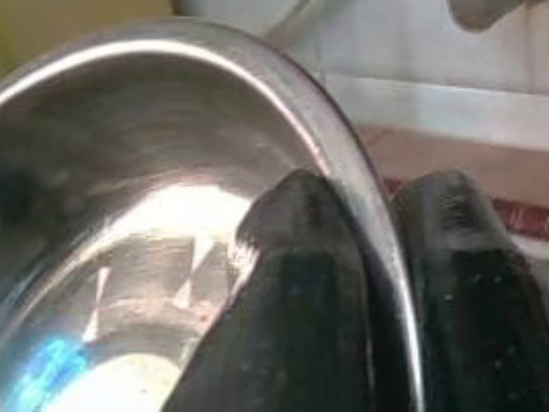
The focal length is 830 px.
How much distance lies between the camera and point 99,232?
18.3 centimetres

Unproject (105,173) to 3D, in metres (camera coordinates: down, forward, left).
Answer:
(-0.007, 0.176, 0.036)

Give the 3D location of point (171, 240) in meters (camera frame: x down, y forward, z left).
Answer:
(0.007, 0.169, 0.021)

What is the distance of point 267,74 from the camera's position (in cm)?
11.6

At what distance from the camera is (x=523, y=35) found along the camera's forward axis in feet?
1.53

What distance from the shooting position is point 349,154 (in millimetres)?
97

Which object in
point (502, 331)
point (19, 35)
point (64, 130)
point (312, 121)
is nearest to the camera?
point (502, 331)

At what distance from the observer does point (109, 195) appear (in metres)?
0.18

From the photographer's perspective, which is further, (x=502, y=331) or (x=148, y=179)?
(x=148, y=179)

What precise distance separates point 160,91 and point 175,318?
0.145 feet

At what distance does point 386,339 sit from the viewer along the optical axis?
7.7 centimetres

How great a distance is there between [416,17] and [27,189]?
0.38m

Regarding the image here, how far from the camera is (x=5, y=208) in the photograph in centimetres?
18.4

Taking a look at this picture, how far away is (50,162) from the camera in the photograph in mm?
177

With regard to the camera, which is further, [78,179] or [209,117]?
[78,179]

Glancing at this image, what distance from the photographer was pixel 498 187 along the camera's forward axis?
46.3 centimetres

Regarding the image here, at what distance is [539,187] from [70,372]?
1.111ft

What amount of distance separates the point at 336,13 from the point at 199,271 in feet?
1.37

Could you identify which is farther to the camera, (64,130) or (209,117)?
(64,130)

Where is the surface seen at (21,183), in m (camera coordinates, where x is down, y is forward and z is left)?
(-0.005, 0.180, 0.055)

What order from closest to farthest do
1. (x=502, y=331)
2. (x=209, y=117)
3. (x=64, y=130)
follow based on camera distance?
1. (x=502, y=331)
2. (x=209, y=117)
3. (x=64, y=130)

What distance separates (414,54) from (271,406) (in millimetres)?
484
